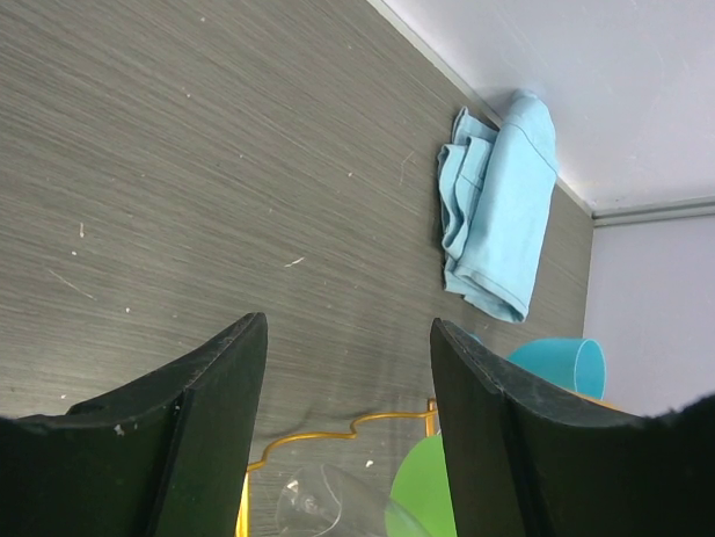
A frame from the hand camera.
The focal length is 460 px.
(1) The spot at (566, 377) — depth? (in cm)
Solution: Roughly 48.8 cm.
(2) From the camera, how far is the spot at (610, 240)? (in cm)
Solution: Roughly 96.1 cm.
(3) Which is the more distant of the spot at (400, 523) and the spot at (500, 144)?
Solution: The spot at (500, 144).
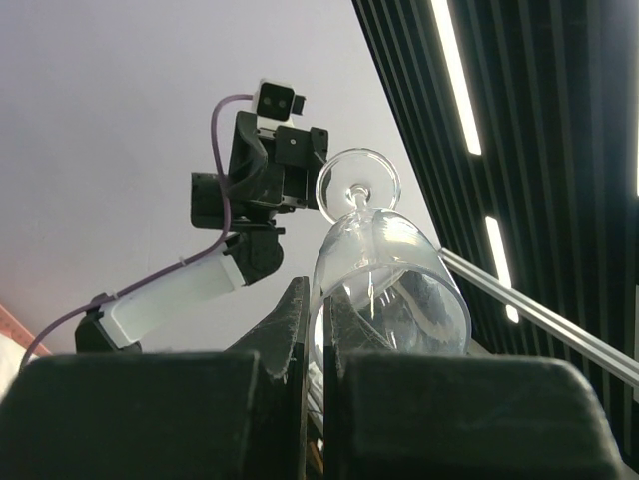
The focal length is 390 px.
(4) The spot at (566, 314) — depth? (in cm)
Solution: Roughly 265.9 cm.
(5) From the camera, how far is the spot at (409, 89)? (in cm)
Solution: Roughly 284.6 cm.
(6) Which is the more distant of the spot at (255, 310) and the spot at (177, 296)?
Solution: The spot at (255, 310).
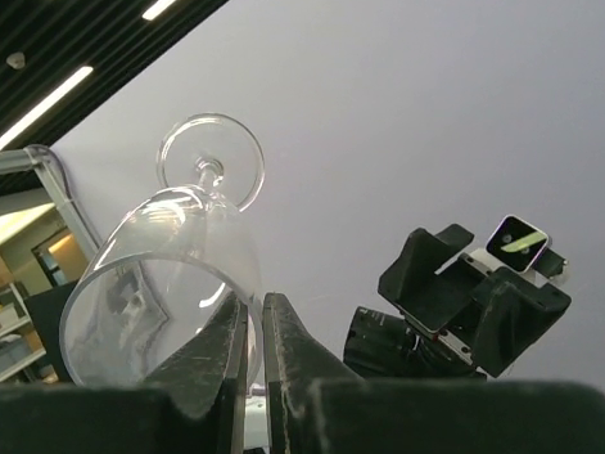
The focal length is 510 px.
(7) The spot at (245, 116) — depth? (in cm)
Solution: Roughly 81.9 cm.
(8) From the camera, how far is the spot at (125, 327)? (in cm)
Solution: Roughly 14.7 cm.
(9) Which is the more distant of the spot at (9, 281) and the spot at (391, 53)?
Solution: The spot at (9, 281).
